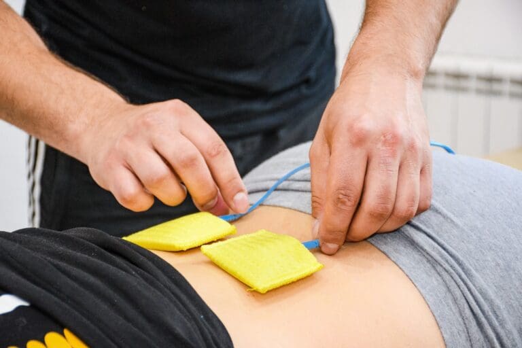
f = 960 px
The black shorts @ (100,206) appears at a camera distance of 1.067 m.
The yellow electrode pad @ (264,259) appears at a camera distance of 0.718 m.
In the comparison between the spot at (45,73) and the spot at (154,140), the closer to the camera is the spot at (154,140).
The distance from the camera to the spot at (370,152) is 0.739 m.
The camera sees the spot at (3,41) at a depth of 0.914 m.
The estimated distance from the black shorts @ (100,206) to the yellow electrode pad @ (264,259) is 0.394 m.
